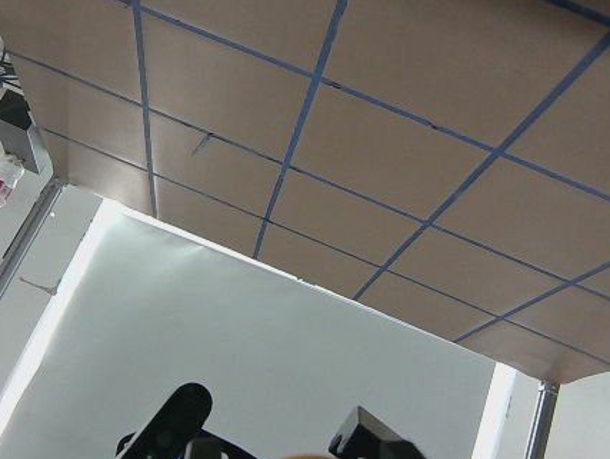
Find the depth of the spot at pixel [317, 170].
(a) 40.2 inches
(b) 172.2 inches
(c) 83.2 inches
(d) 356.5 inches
(a) 40.2 inches
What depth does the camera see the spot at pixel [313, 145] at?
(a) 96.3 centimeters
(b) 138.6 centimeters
(a) 96.3 centimeters
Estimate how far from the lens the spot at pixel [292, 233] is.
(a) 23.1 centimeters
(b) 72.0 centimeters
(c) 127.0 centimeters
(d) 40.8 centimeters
(c) 127.0 centimeters
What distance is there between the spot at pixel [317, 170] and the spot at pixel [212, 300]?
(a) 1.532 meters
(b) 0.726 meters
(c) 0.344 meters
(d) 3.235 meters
(a) 1.532 meters
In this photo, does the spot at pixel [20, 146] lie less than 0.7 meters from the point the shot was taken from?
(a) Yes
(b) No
(b) No
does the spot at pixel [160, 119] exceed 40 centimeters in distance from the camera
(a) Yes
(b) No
(a) Yes
